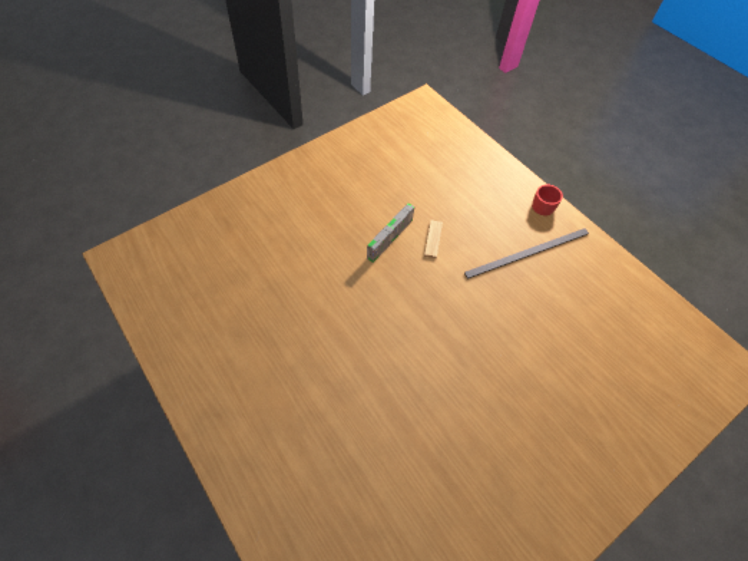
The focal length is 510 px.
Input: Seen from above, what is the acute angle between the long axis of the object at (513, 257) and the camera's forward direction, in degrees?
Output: 62
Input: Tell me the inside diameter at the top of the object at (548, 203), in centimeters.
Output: 5
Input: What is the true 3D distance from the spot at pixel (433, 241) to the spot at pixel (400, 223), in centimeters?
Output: 8
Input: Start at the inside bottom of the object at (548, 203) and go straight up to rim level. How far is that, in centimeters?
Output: 4
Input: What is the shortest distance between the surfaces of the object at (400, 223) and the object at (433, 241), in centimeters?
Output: 4
